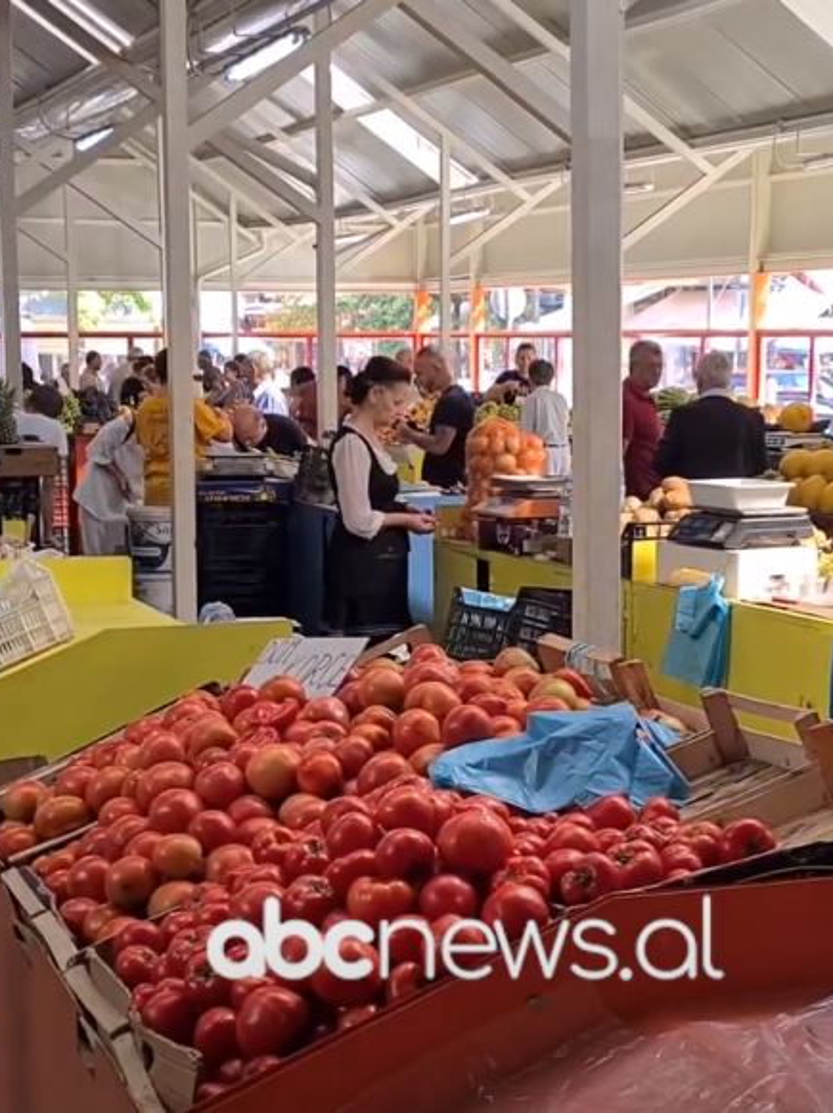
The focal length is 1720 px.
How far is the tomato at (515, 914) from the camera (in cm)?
205.7
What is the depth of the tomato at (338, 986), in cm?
209.2
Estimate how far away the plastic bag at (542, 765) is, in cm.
255.3
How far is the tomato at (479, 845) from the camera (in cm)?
219.9
